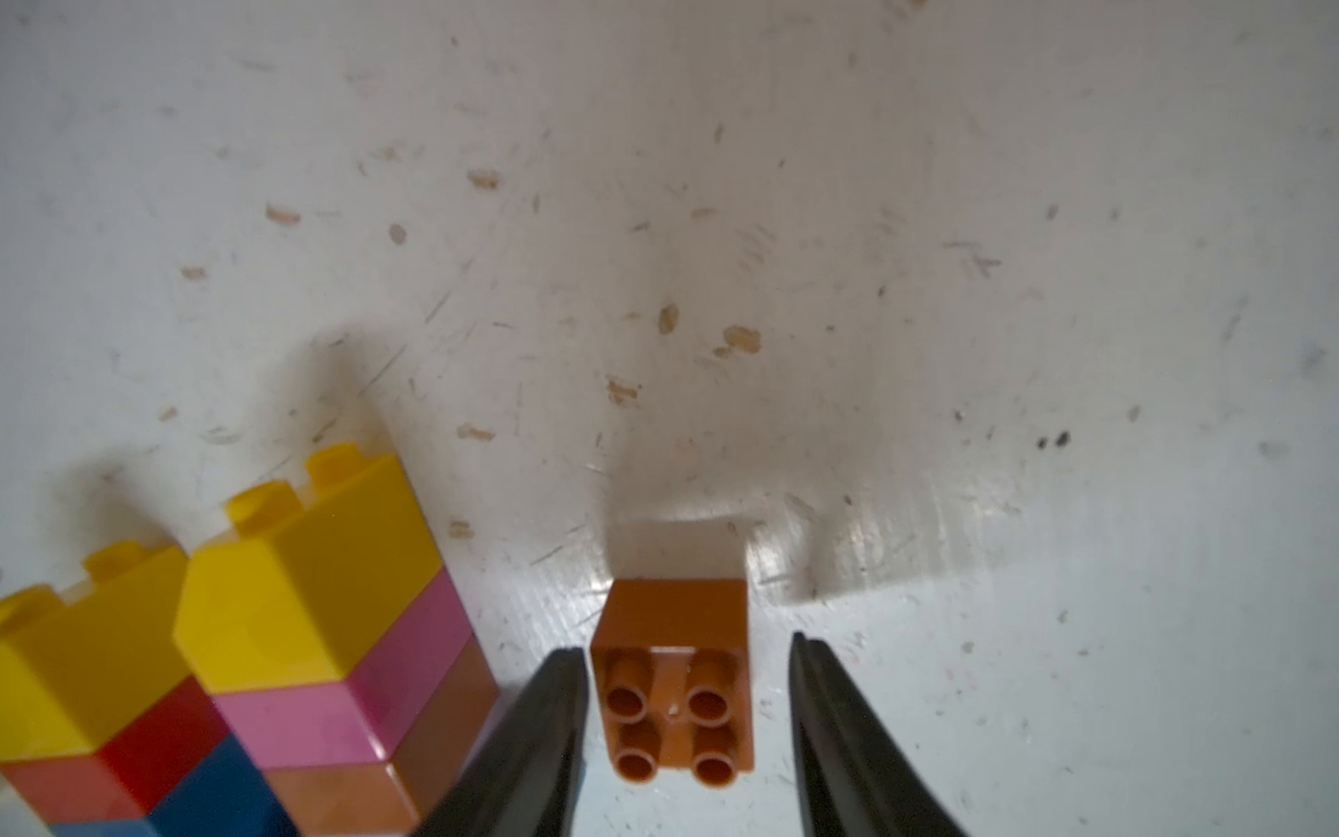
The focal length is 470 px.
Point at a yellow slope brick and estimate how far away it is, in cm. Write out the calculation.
Position in the image: (300, 588)
Edges: (253, 488), (350, 670)
Size in pixels = sqrt((350 - 253)**2 + (670 - 488)**2) = 206 px
True size ~ 3.5 cm
Distance from the camera = focal length * true size / size in pixels = 470 * 3.5 / 206 = 8.0 cm
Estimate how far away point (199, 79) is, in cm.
8.6
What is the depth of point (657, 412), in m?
0.098
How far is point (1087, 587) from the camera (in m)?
0.101
